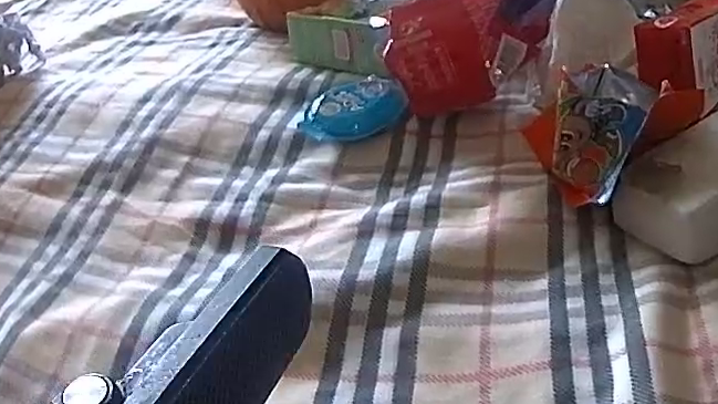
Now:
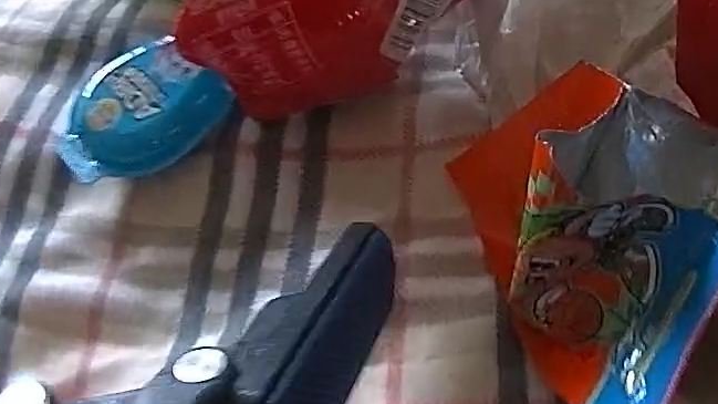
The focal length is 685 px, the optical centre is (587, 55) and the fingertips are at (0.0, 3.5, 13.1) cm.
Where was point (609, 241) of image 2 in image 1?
[597, 124]
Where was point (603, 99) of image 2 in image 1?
[593, 68]
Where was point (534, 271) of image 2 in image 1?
[563, 141]
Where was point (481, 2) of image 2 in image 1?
[539, 61]
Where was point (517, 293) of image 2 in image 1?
[556, 160]
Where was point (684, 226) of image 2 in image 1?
[631, 116]
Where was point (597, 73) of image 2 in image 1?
[593, 65]
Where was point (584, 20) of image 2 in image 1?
[591, 56]
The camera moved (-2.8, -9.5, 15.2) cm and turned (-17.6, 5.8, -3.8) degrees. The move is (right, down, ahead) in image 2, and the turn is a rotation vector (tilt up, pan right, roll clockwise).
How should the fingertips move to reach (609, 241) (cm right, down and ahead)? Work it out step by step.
Match in image 1: (597, 124)
Lens distortion: small
With the camera's turn undone = (597, 124) rotated by (17.6, -5.8, 3.8) degrees = (529, -91)
Parallax in y = -91 − 241 = -332 px
Pixels from centre = -91 − 55 = -146 px
Depth = (focal length × move down − pixels from centre × move ahead) / parallax = (685 × (-9.5) − (-146) × 15.2) / (-332) = (-6507.5 − (-2219.2)) / (-332) = -4288.3 / (-332) = 12.9 cm
Right of the camera = (x − centre x) × depth / focal length = (609 − 587) × 12.9 / 685 = 0.4 cm
Down from the camera = (y − centre y) × depth / focal length = (241 − 55) × 12.9 / 685 = 3.5 cm
Offset = (right, down, depth) − fingertips = (0.4, 3.5, 12.9) − (0.0, 3.5, 13.1) = (0.4, 0.0, -0.2) cm
Between the fingers? yes
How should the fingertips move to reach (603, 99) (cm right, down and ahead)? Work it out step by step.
Match in image 1: (593, 68)
Lens distortion: small
With the camera's turn undone = (593, 68) rotated by (17.6, -5.8, 3.8) degrees = (528, -151)
Parallax in y = -151 − 99 = -250 px
Pixels from centre = -151 − 55 = -206 px
Depth = (focal length × move down − pixels from centre × move ahead) / parallax = (685 × (-9.5) − (-206) × 15.2) / (-250) = (-6507.5 − (-3131.2)) / (-250) = -3376.3 / (-250) = 13.5 cm
Right of the camera = (x − centre x) × depth / focal length = (603 − 587) × 13.5 / 685 = 0.3 cm
Down from the camera = (y − centre y) × depth / focal length = (99 − 55) × 13.5 / 685 = 0.9 cm
Offset = (right, down, depth) − fingertips = (0.3, 0.9, 13.5) − (0.0, 3.5, 13.1) = (0.3, -2.6, 0.4) cm
Between the fingers? no
